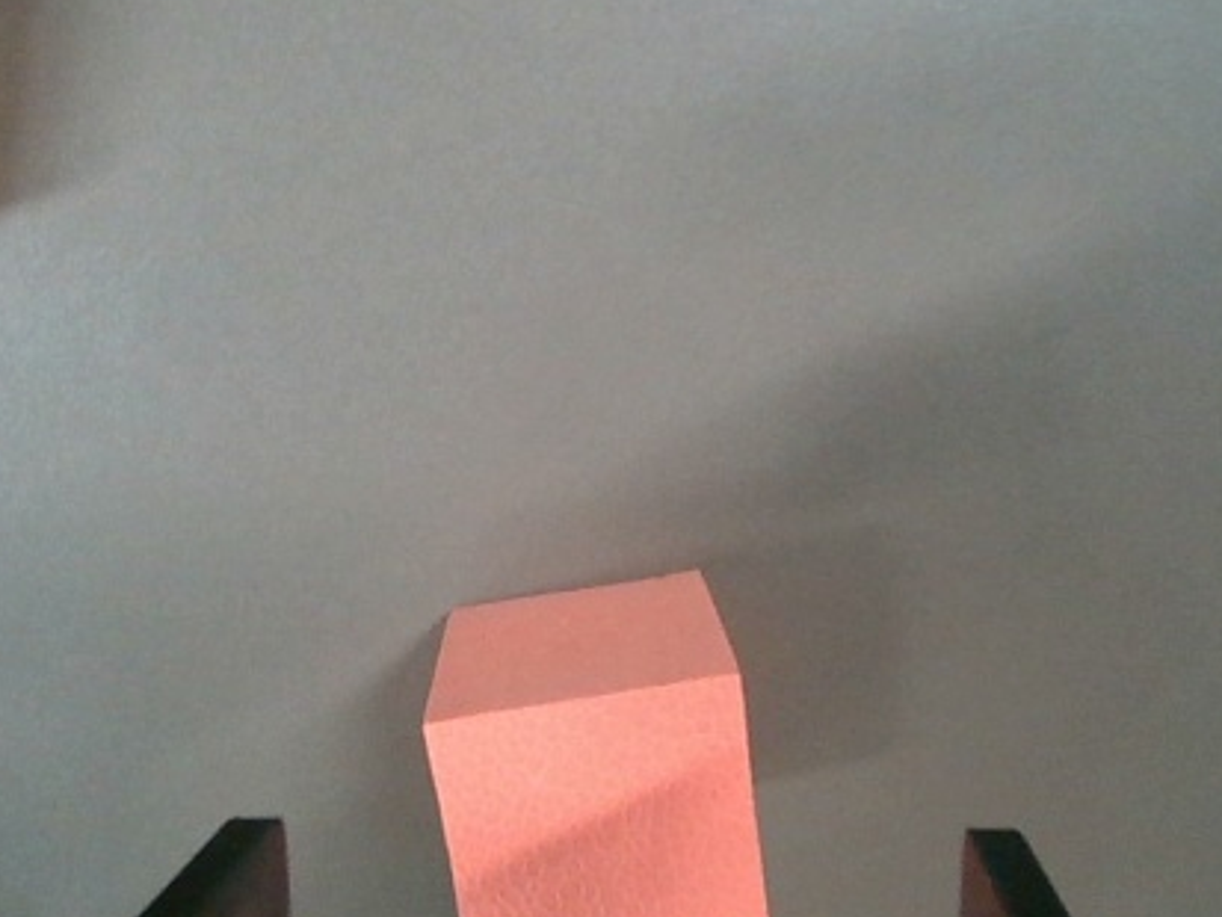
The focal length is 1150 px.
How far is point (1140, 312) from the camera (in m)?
0.277
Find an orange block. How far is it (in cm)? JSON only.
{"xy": [602, 779], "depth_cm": 21.5}
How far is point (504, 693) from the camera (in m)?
0.219
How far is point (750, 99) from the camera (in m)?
0.254
